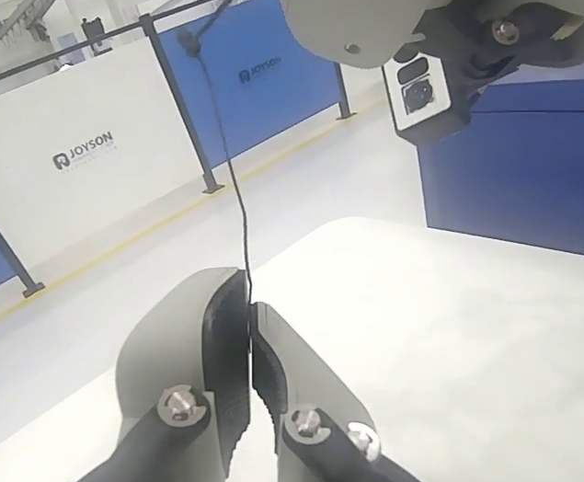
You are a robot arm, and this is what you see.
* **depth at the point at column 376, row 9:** 15.0 centimeters
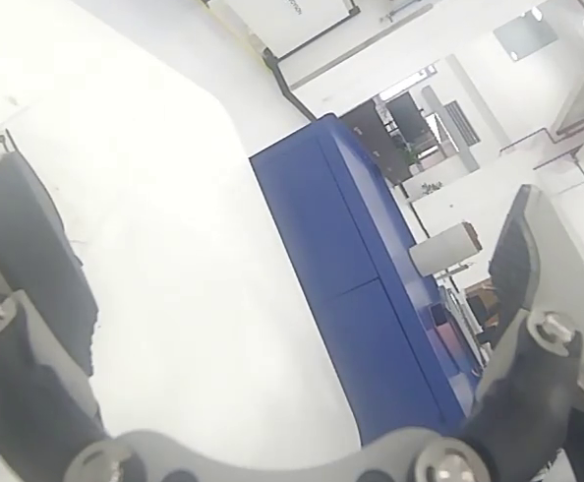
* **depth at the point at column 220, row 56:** 347.6 centimeters
